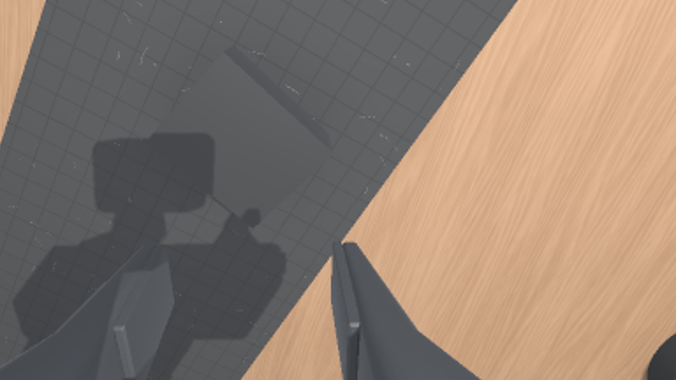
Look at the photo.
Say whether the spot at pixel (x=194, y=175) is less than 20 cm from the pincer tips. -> yes
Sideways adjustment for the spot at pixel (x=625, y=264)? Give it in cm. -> right: 22.5
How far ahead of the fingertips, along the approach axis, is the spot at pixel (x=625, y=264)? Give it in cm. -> 12.5
